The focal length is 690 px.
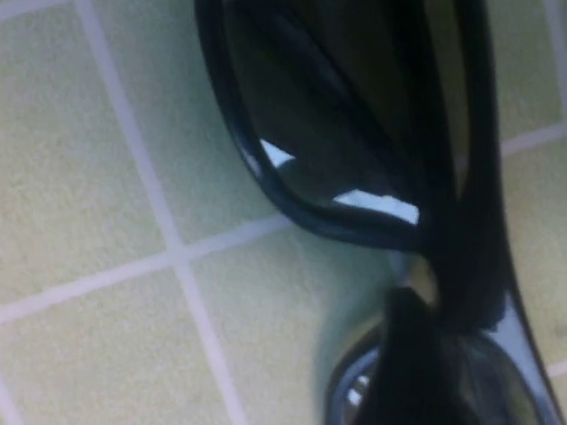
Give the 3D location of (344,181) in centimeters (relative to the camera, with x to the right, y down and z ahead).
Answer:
(1.0, -0.5, 11.4)

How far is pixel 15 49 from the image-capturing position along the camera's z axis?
11.1 cm

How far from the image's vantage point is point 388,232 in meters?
0.114

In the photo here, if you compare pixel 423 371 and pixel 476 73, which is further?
pixel 476 73

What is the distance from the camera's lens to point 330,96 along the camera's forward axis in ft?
0.368

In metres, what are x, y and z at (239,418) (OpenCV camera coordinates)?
(-0.008, 0.039, 0.132)

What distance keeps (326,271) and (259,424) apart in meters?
0.033

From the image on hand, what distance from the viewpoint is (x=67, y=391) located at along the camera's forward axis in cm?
12.6

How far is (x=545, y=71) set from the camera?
12.5cm

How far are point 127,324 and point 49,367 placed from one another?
16mm

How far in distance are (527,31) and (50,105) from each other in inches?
3.27

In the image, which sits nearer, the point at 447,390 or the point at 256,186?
the point at 447,390

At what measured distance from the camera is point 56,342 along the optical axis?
123 mm

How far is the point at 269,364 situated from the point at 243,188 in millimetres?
34

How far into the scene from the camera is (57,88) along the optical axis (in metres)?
0.113

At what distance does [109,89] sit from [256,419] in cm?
6.7

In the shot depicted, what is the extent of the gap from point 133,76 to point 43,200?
0.026 meters

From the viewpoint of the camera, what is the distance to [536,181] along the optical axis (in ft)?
0.426

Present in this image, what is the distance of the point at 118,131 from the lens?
0.116 meters

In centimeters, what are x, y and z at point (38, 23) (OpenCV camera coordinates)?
(-3.9, -3.0, 11.0)
